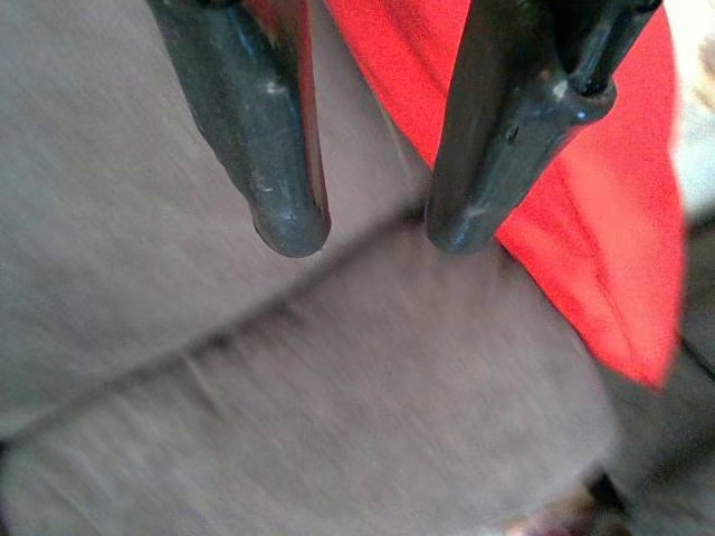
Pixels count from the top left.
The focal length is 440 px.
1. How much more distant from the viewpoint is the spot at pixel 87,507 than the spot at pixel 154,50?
around 0.185m
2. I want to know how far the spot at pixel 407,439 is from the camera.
around 0.291m
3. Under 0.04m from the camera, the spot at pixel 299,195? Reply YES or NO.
NO
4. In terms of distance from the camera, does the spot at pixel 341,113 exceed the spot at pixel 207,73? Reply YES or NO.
YES
